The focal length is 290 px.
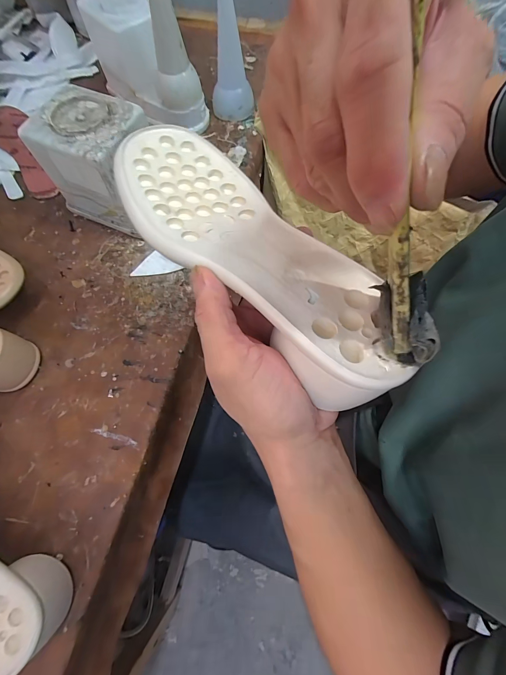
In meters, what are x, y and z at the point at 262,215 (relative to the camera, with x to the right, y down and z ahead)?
(0.006, -0.084, 0.199)

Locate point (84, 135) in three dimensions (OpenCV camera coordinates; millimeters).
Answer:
(-186, -223, 319)

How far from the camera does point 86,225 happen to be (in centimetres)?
42.2

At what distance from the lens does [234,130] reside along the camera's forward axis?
1.600 ft

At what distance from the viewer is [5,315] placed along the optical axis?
362 mm

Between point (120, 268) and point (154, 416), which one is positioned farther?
point (120, 268)

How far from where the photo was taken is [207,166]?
0.228 meters

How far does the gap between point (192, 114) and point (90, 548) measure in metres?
0.594

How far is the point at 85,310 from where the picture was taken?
37.4cm

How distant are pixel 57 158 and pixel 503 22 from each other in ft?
2.357

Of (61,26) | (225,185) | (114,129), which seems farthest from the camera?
(61,26)

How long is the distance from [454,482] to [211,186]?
26.4 cm

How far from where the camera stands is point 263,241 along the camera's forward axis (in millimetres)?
184

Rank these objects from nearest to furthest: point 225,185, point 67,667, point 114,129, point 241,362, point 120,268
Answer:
point 241,362 < point 225,185 < point 67,667 < point 114,129 < point 120,268

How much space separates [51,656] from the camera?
254mm

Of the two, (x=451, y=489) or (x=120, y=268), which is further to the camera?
(x=120, y=268)

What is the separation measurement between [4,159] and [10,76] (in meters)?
0.202

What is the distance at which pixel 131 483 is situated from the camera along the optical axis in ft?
1.000

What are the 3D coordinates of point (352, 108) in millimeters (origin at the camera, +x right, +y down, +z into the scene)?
(28, -64, 81)

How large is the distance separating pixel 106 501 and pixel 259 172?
54.0 cm

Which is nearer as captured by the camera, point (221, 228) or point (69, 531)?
point (221, 228)

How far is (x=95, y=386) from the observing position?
0.340 m

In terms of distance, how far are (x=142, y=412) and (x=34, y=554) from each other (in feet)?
0.515
